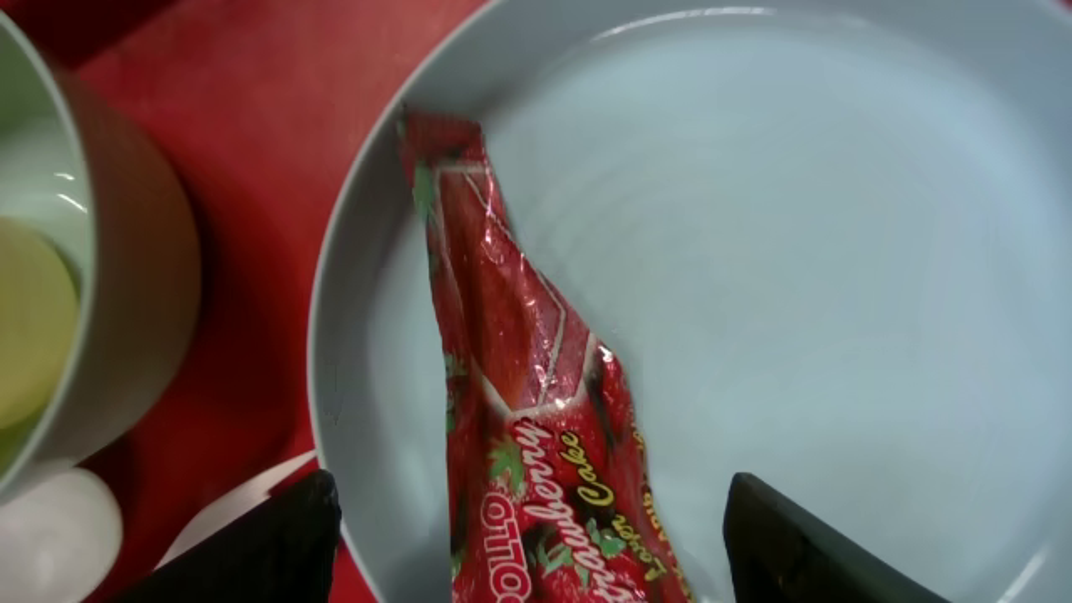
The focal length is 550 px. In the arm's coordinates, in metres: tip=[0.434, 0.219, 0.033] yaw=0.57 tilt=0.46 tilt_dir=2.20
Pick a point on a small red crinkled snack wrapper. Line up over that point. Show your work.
Small red crinkled snack wrapper: at (556, 530)
Spot straight below the gripper: (533, 464)
Gap right in the picture: about 0.005 m
Gap up in the picture: about -0.014 m
Picture right, in the arm's axes = (cos(yaw), sin(yaw)) = (cos(0.57), sin(0.57)) = (0.842, 0.540)
Picture up, in the arm's axes = (-sin(yaw), cos(yaw)) = (-0.540, 0.842)
Move = gap right * picture right + gap up * picture up = 0.005 * (0.842, 0.540) + (-0.014) * (-0.540, 0.842) = (0.012, -0.009) m
Goal = tip + move = (0.434, 0.219) + (0.012, -0.009) = (0.446, 0.210) m
Length of the move = sqrt(0.012^2 + (-0.009)^2) = 0.015 m
Lined up already (within 0.02 m)? 0.015 < 0.02, so yes
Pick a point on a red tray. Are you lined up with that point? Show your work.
Red tray: at (258, 82)
Spot straight below the gripper: (533, 464)
Gap right in the picture: about -0.074 m
Gap up in the picture: about 0.092 m
Picture right, in the arm's axes = (cos(yaw), sin(yaw)) = (cos(0.57), sin(0.57)) = (0.842, 0.540)
Picture up, in the arm's axes = (-sin(yaw), cos(yaw)) = (-0.540, 0.842)
Move = gap right * picture right + gap up * picture up = -0.074 * (0.842, 0.540) + 0.092 * (-0.540, 0.842) = (-0.112, 0.038) m
Goal = tip + move = (0.434, 0.219) + (-0.112, 0.038) = (0.322, 0.257) m
Length of the move = sqrt((-0.112)^2 + 0.038^2) = 0.118 m
Lined up (within 0.02 m)? 0.118 >= 0.02, so no
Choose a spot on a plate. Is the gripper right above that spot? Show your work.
Plate: at (783, 166)
Spot straight below the gripper: (533, 464)
Gap right in the picture: about 0.059 m
Gap up in the picture: about 0.068 m
Picture right, in the arm's axes = (cos(yaw), sin(yaw)) = (cos(0.57), sin(0.57)) = (0.842, 0.540)
Picture up, in the arm's axes = (-sin(yaw), cos(yaw)) = (-0.540, 0.842)
Move = gap right * picture right + gap up * picture up = 0.059 * (0.842, 0.540) + 0.068 * (-0.540, 0.842) = (0.013, 0.089) m
Goal = tip + move = (0.434, 0.219) + (0.013, 0.089) = (0.447, 0.308) m
Length of the move = sqrt(0.013^2 + 0.089^2) = 0.090 m
Lined up (within 0.02 m)? 0.090 >= 0.02, so no
